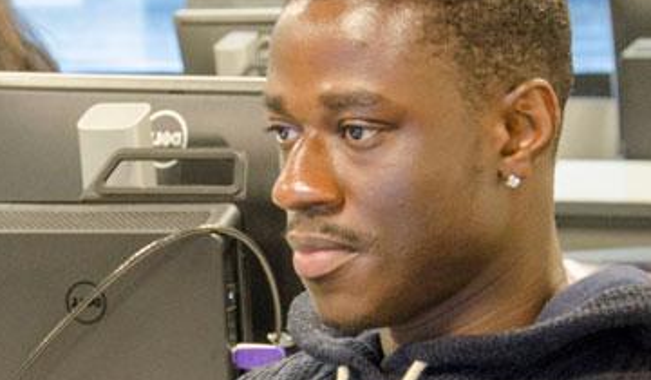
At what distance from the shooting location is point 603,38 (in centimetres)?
814

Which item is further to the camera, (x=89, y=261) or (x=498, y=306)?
(x=89, y=261)

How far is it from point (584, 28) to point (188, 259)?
18.1ft

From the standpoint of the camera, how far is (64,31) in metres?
8.88

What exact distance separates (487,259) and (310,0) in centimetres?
18

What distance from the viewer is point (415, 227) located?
1.55m

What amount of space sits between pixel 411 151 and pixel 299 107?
0.08m

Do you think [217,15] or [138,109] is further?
[217,15]

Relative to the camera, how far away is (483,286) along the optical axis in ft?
5.26

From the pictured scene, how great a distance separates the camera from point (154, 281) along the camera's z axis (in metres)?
2.79

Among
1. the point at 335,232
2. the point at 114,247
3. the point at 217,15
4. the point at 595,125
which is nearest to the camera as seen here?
the point at 335,232

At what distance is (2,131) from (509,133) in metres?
1.54

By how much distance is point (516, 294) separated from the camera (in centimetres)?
162

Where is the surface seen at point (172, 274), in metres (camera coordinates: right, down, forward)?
(-0.15, 0.08, 2.79)

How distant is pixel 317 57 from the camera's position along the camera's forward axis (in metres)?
1.58

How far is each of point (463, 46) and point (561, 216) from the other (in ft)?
12.4

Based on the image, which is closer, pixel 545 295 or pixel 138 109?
pixel 545 295

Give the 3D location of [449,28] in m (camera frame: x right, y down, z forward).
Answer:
(0.07, -0.09, 1.55)

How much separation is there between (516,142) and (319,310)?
151 millimetres

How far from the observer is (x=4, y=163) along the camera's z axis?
9.95 ft

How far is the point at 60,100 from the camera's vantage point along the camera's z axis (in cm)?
302

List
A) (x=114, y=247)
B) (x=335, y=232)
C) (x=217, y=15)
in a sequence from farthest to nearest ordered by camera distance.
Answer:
(x=217, y=15) → (x=114, y=247) → (x=335, y=232)

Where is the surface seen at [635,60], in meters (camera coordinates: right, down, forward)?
(0.56, -0.23, 5.03)
